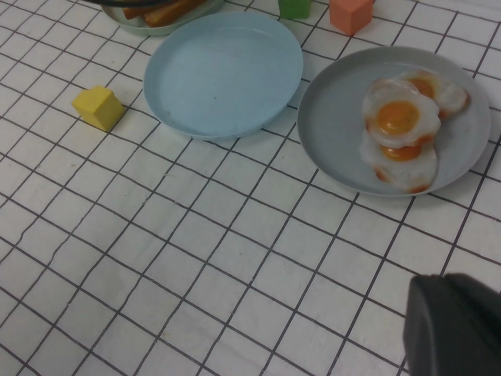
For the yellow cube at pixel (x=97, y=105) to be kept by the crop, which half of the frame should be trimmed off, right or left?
right
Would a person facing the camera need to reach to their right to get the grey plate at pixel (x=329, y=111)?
no
